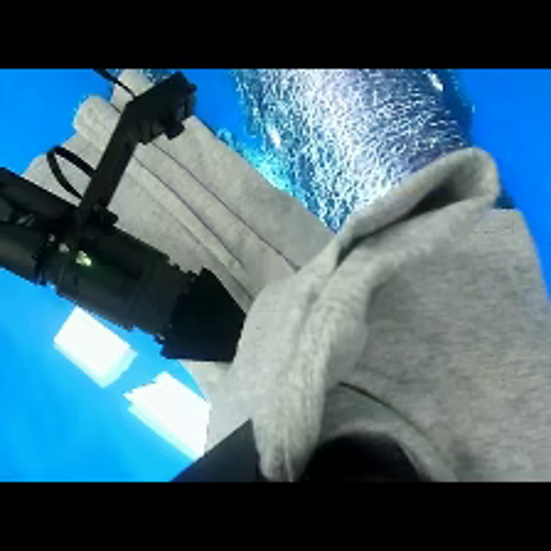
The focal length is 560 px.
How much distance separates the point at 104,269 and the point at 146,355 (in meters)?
0.183

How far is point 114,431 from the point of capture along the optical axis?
52.1cm

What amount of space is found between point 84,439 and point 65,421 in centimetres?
2.7

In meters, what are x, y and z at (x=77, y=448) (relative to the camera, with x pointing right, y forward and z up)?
(-0.151, 0.527, -0.132)

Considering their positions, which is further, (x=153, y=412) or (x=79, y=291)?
(x=153, y=412)

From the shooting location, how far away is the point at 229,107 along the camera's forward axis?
0.564 metres

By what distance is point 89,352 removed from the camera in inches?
21.45

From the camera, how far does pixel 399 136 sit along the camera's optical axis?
1.661ft

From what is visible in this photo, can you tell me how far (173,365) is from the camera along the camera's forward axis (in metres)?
0.518

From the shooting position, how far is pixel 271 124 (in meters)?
0.547

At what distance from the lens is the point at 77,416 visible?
53.4 cm

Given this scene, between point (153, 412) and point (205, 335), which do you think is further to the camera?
point (153, 412)

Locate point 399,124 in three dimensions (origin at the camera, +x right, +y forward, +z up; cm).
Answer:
(14.5, 51.0, 16.5)

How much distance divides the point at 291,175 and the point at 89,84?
0.259 metres

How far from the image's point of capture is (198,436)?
1.633ft

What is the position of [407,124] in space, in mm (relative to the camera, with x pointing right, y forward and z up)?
(151, 508, 165)

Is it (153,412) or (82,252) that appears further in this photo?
(153,412)

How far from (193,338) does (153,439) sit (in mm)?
176

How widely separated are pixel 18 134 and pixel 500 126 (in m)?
0.493

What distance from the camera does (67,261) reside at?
356 millimetres

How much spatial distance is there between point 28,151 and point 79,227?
12.53 inches
